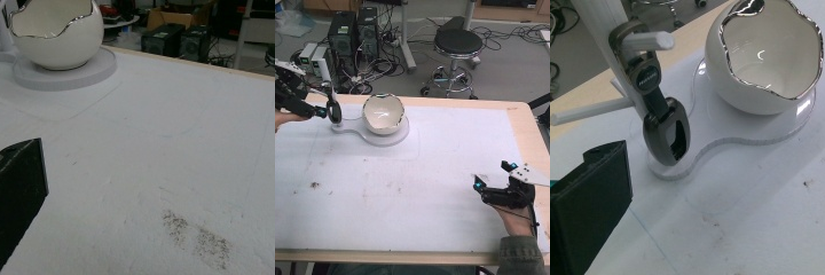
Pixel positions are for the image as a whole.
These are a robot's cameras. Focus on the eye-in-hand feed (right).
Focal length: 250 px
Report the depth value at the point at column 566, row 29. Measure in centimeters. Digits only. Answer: 135.0
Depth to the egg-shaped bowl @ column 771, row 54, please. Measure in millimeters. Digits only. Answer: 308
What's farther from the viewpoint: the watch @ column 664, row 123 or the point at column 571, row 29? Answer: point at column 571, row 29
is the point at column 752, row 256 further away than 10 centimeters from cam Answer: Yes.
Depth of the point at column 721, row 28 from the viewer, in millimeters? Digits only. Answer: 243
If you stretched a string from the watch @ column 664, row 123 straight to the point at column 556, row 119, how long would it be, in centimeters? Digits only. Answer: 7.0
